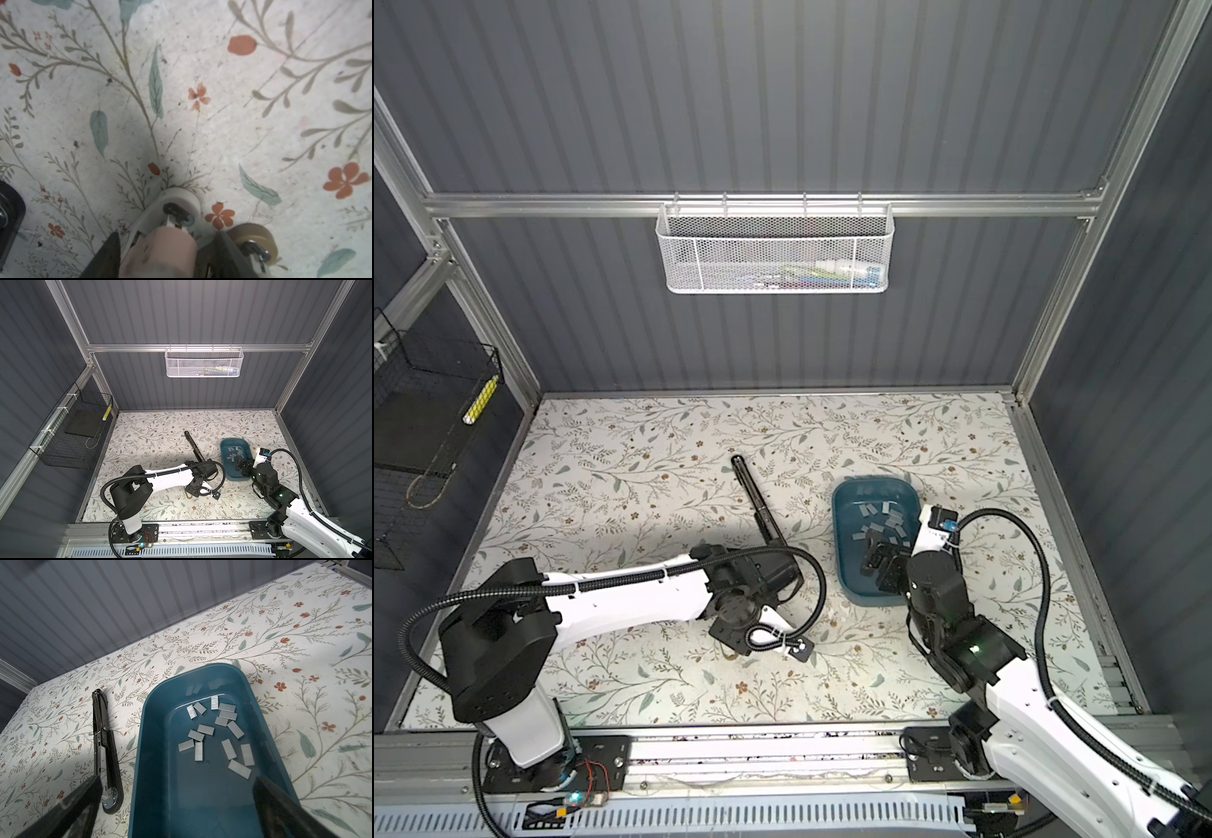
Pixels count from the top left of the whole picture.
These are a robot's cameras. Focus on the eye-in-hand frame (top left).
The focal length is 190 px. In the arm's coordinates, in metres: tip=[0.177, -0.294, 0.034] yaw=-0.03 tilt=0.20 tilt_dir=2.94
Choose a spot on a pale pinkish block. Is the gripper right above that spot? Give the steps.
Pale pinkish block: at (159, 257)
Spot straight below the gripper: (165, 244)
Gap right in the image ≈ 0.001 m
Gap up in the image ≈ 0.013 m (as if seen from straight overhead; perspective puts the point's pixel below the landing spot)
Image right, in the arm's axes = (cos(yaw), sin(yaw)) = (cos(-0.03), sin(-0.03)) = (1.000, -0.030)
Image up, in the arm's axes = (-sin(yaw), cos(yaw)) = (0.030, 1.000)
Move = gap right × image right + gap up × image up = 0.001 × (1.000, -0.030) + 0.013 × (0.030, 1.000) = (0.001, 0.013) m
Goal = tip + move = (0.177, -0.294) + (0.001, 0.013) = (0.178, -0.281) m
Distance to move = √(0.001² + 0.013²) = 0.013 m
Lined up (within 0.02 m)? 0.013 < 0.02, so yes
